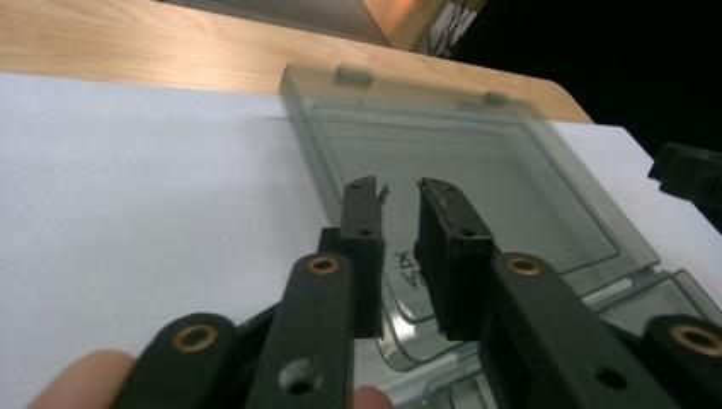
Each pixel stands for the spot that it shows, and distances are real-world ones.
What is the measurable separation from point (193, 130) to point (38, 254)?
73 millimetres

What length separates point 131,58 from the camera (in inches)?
7.71

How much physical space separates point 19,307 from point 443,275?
0.12 metres

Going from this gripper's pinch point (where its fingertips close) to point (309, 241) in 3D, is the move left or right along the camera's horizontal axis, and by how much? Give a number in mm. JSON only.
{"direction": "left", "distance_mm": 32}

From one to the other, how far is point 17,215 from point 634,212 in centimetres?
40.9

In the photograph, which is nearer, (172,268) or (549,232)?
(172,268)

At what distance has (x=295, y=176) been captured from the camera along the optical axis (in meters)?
0.17

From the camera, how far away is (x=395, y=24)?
1.82 meters

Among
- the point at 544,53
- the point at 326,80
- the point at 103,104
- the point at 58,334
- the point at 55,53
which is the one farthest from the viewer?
the point at 544,53

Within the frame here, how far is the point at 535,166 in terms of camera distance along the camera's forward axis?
0.973ft

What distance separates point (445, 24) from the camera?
5.547 ft

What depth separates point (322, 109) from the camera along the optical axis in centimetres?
21.3

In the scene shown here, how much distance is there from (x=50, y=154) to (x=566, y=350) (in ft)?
0.53

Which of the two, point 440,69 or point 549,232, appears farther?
point 440,69

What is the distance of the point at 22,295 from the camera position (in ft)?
0.34

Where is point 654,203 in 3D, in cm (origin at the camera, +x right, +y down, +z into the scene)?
(28.6, -0.1, 35.7)

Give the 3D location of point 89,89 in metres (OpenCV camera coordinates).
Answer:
(-0.111, -0.047, 0.149)

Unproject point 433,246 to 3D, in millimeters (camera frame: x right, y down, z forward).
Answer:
(17, 10, 88)

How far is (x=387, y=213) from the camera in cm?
18.8

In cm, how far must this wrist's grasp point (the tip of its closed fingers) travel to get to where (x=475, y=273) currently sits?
3.8

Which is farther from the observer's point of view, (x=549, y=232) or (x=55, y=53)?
(x=549, y=232)

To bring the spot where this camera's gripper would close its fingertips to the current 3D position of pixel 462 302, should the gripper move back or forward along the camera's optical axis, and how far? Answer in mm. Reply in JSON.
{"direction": "back", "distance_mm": 31}

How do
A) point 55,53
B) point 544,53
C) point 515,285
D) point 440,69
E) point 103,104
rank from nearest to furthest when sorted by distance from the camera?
point 515,285 < point 103,104 < point 55,53 < point 440,69 < point 544,53

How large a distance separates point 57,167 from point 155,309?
61 millimetres

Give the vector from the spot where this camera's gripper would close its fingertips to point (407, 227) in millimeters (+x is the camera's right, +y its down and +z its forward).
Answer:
(13, 10, 74)

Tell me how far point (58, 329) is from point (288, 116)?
0.13 metres

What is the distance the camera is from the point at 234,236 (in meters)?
0.14
